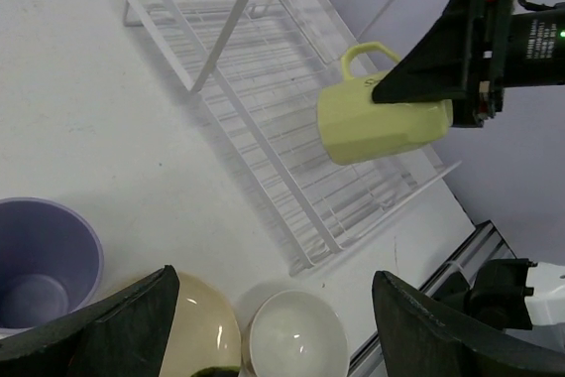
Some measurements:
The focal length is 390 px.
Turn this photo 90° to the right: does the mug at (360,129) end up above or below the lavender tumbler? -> below
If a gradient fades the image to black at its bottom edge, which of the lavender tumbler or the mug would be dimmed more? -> the lavender tumbler
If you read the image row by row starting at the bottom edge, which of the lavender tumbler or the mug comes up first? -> the lavender tumbler
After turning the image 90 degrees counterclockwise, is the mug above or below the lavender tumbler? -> above
